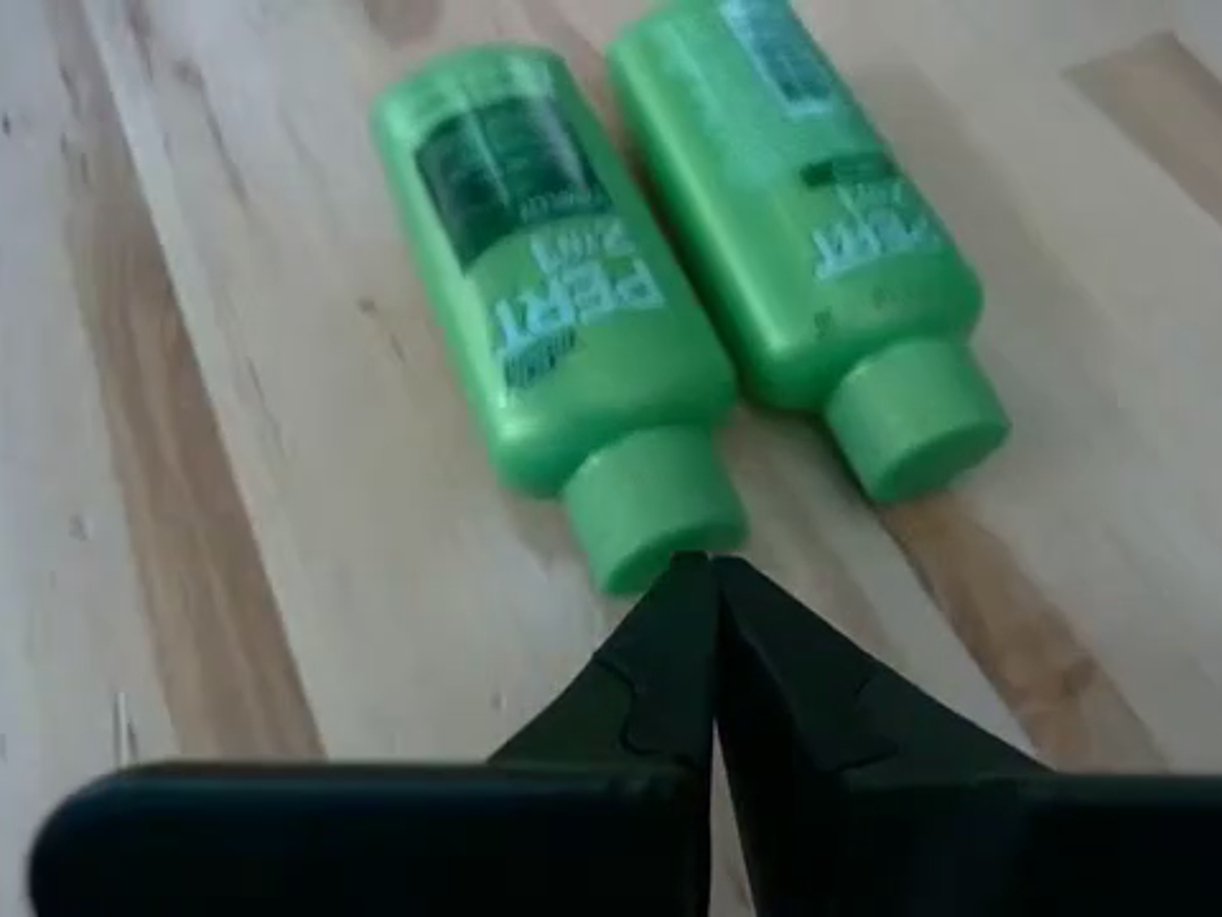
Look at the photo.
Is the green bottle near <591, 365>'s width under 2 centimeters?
no

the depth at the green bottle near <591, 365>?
10.9 centimeters

